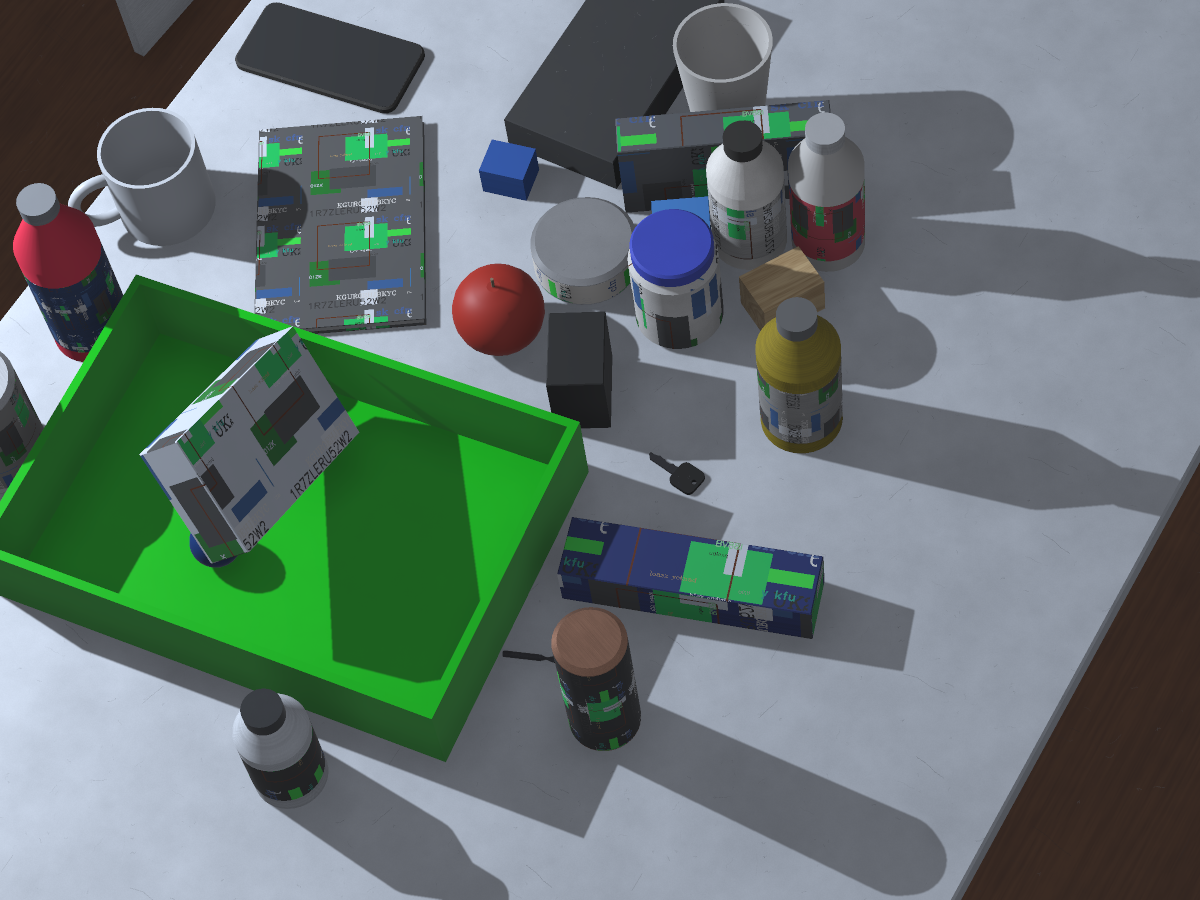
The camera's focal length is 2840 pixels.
Give me the width of the box located at (x=250, y=445), please. Measure in metres. Return JSON.
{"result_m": 0.10}
Give me the width of the bottle located at (x=65, y=269), please. Measure in metres. Return JSON.
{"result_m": 0.06}
Please compute the straight-line distance between the bottle located at (x=65, y=269) and the box located at (x=250, y=445). Measure in metres. Return JSON.
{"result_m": 0.21}
